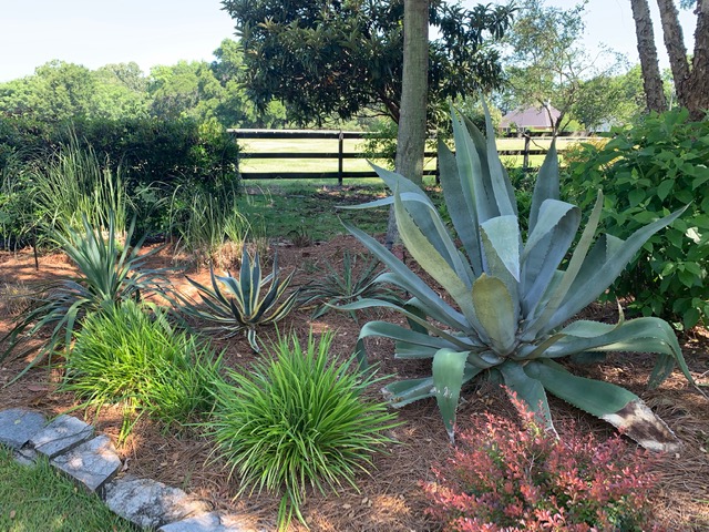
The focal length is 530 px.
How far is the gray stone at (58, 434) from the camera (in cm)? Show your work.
Edge pixels: (35, 450), (85, 422)
Physical size ≈ 29.8 cm
Size in the image = sqrt((85 - 35)^2 + (450 - 422)^2) = 57 px
Depth = focal length * physical size / size in the image = 530 * 29.8 / 57 = 277.1 cm
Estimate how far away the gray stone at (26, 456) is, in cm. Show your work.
Edge pixels: (13, 456), (36, 456)
Physical size ≈ 11.6 cm
Size in the image = 36 - 13 = 23 px
Depth = focal length * physical size / size in the image = 530 * 11.6 / 23 = 267.3 cm
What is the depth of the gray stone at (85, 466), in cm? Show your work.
Edge pixels: (55, 468), (110, 440)
Physical size ≈ 29.9 cm
Size in the image = sqrt((110 - 55)^2 + (468 - 440)^2) = 62 px
Depth = focal length * physical size / size in the image = 530 * 29.9 / 62 = 255.6 cm
